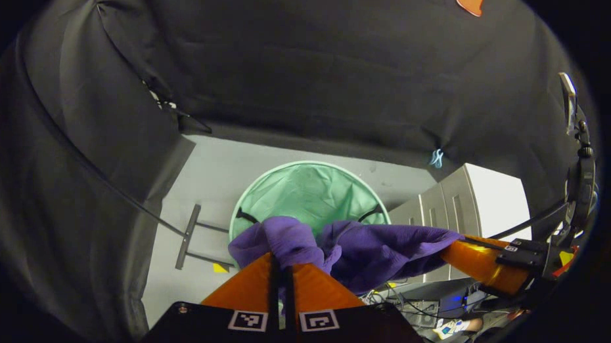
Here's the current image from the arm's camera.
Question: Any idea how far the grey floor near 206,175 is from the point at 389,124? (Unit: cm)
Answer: The distance is about 89.1 cm.

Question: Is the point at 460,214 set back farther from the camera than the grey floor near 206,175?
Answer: no

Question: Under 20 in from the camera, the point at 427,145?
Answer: no

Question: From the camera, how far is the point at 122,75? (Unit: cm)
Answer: It's 43.7 cm away.

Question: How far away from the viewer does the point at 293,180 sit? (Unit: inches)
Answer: 23.2 in.

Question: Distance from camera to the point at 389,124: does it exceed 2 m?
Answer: no

